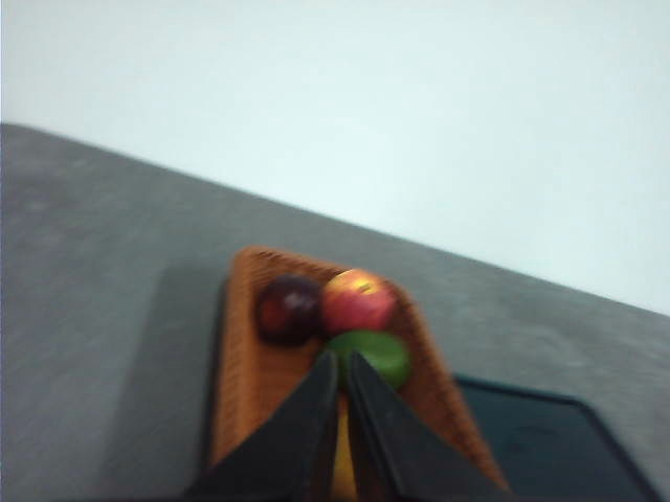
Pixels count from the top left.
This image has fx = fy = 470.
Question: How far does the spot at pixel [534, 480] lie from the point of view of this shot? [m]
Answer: About 0.429 m

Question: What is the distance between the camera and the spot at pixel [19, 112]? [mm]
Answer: About 641 mm

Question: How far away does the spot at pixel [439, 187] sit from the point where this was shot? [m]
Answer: About 0.807 m

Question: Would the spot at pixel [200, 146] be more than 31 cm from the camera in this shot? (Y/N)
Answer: Y

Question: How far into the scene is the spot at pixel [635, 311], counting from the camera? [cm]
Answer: About 101.1 cm

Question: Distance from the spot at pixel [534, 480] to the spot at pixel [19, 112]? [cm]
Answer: About 75.4 cm

